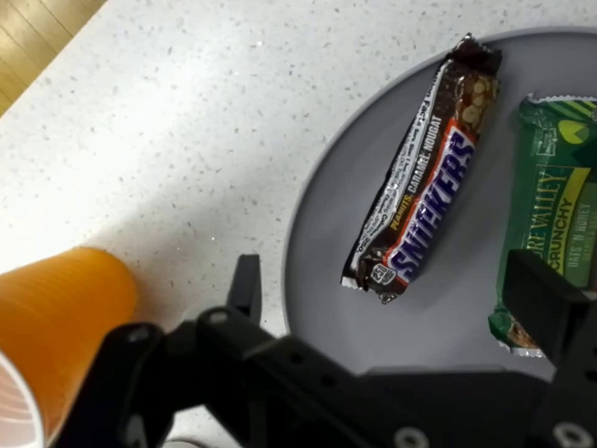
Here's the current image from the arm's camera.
Prompt: If you trim the photo inward from its right edge, which gets cut off first, the green granola bar at 568,139 or the nut bar at 435,151?
Response: the green granola bar

Prompt: Would sliding the nut bar at 435,151 leftward in the image start closing the horizontal gap to the green granola bar at 568,139?
Response: no

Prompt: Suppose a fan blew on the grey plate at 421,331 from the side that faces away from the centre of the picture. Which way would it get pushed, left or right?
Response: left

